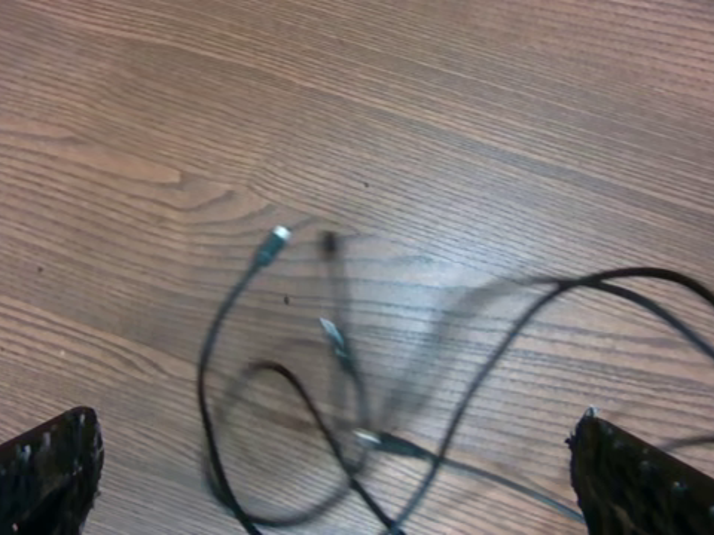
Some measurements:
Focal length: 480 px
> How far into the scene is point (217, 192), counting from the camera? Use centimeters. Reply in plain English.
Looking through the camera, point (217, 192) is about 34.0 cm away.
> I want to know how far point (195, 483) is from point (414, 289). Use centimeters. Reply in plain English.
From point (195, 483) to point (414, 289) it is 19.8 cm.
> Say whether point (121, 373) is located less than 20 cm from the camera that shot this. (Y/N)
N
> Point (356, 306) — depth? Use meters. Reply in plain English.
Measured from the camera, point (356, 306) is 0.335 m away.
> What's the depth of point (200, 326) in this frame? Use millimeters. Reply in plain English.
From the lens, point (200, 326) is about 331 mm away.
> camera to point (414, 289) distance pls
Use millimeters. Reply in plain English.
Along the camera's viewing axis, point (414, 289) is 337 mm out.
